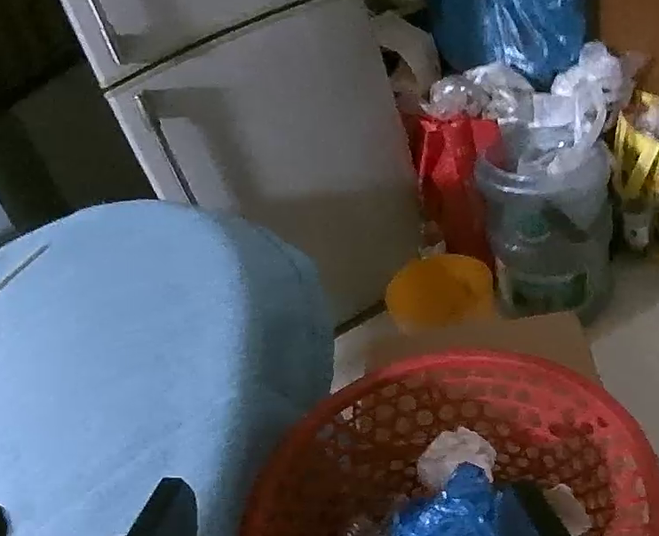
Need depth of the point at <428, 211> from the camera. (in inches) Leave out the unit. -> 47.5
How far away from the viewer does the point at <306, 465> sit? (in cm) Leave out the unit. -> 33.5
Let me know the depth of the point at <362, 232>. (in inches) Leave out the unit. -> 46.1
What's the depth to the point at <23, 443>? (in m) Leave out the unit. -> 0.348
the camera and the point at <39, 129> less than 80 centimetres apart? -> no
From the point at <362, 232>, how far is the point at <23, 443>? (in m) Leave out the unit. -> 0.899
